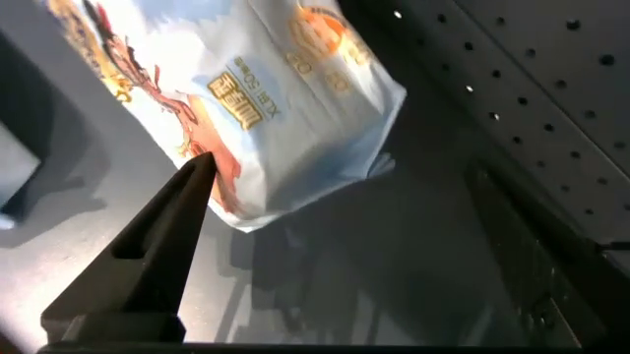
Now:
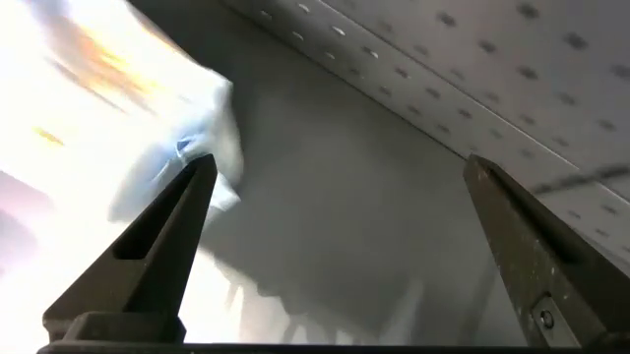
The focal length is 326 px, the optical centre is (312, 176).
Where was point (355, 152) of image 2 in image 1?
[448, 168]
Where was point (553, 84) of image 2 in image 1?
out of view
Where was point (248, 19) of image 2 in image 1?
[371, 13]
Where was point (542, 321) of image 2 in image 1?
on the gripper
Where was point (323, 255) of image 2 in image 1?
[401, 261]
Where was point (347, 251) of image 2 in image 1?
[425, 263]
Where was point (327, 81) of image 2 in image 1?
[433, 91]
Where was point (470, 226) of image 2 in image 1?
hidden
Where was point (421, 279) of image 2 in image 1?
[490, 307]
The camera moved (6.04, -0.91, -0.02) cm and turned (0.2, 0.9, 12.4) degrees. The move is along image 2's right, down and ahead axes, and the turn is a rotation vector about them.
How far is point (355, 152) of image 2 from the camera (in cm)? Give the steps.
Same point in image 1: (448, 168)
Lens distortion: small
Corrected for the turn = (448, 168) rotated by (-0.2, -0.9, -12.4) degrees = (437, 141)
Disparity in x = 437 − 355 = 82 px
Pixels from centre = 437 − 312 = 125 px
Depth = (focal length × move right − pixels from centre × move ahead) / disparity = (326 × 6.04 − 125 × (-0.02)) / 82 = (1969.04 − (-2.5)) / 82 = 1971.54 / 82 = 24.0 cm
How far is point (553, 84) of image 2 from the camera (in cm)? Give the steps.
Same point in image 1: out of view, so can't triangulate
Estimated depth ≈ 15.7 cm
